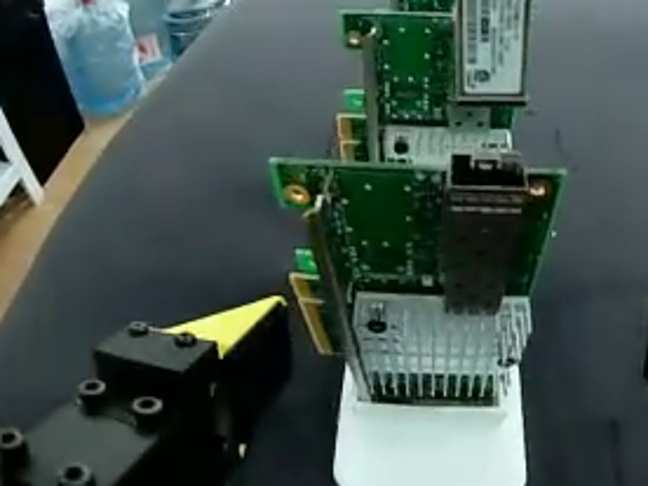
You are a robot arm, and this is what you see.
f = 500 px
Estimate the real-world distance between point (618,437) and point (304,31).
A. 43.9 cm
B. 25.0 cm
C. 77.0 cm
A.
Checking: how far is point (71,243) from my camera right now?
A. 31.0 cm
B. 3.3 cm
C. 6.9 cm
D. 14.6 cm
A.
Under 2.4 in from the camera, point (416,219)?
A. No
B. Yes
A.
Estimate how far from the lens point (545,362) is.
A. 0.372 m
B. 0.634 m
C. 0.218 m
C.
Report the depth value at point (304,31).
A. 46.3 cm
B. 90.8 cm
A.
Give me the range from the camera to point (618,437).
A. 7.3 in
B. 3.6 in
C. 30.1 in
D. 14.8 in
A.
